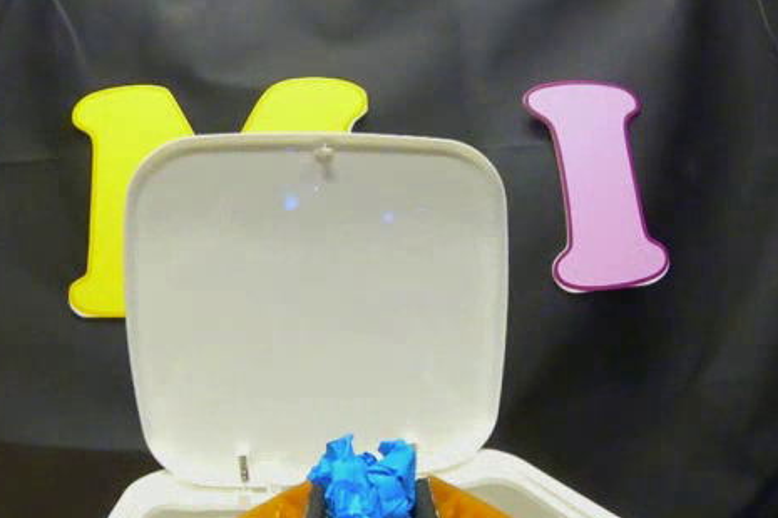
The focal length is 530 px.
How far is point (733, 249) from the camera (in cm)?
61.9
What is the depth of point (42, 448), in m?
0.446
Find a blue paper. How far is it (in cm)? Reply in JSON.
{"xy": [368, 482], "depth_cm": 14.4}
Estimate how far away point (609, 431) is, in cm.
59.2
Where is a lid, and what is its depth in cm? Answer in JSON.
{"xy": [317, 239], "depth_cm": 24.8}
